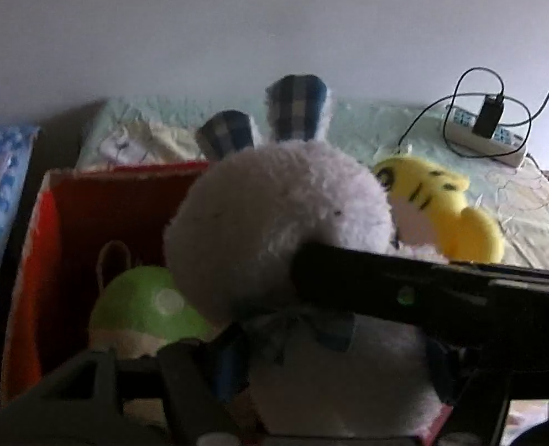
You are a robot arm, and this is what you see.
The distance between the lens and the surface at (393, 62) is 68 cm.
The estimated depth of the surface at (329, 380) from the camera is 11 cm.
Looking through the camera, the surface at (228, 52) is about 63 cm away.
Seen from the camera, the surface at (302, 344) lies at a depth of 11 cm.
